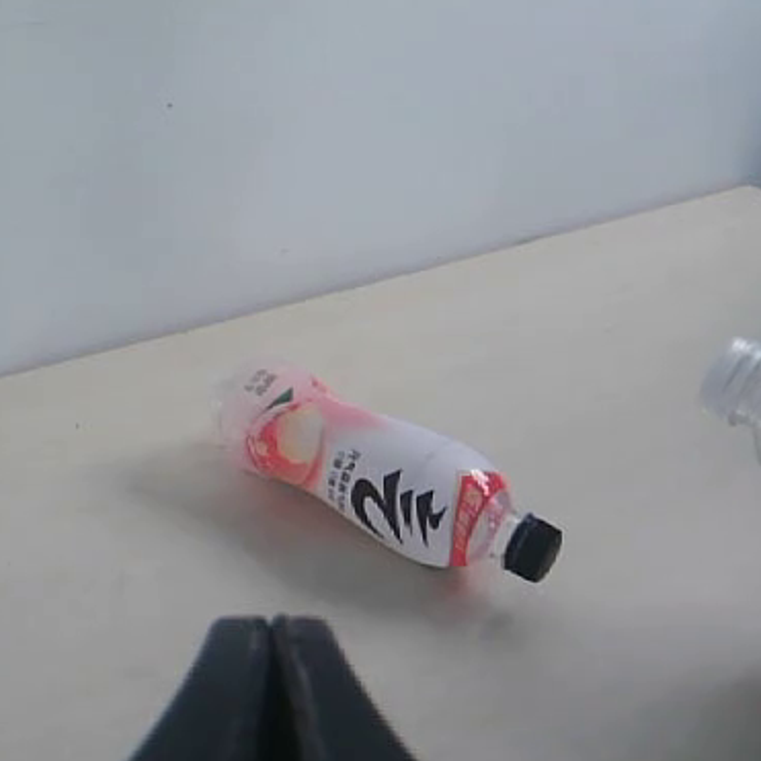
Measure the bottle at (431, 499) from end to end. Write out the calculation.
Physical size ~ 20.4 cm
Edge pixels: (221, 394), (555, 561)
Apparent size = sqrt((555 - 221)**2 + (561 - 394)**2) = 373 px
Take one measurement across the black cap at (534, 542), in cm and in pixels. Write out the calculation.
Physical size ~ 2.9 cm
Edge pixels: (519, 575), (545, 522)
Apparent size = sqrt((545 - 519)**2 + (575 - 522)**2) = 59 px
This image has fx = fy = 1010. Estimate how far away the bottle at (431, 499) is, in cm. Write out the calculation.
Depth = focal length * physical size / apparent size = 1010 * 20.4 / 373 = 55.2 cm
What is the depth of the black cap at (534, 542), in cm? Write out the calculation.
Depth = focal length * physical size / apparent size = 1010 * 2.9 / 59 = 49.6 cm
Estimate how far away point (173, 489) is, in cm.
58.5
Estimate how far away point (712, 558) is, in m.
0.550
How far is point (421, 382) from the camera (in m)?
0.686
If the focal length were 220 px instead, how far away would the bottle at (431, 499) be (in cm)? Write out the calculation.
Depth = focal length * physical size / apparent size = 220 * 20.4 / 373 = 12.0 cm
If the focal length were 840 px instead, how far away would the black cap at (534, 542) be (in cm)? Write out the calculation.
Depth = focal length * physical size / apparent size = 840 * 2.9 / 59 = 41.3 cm
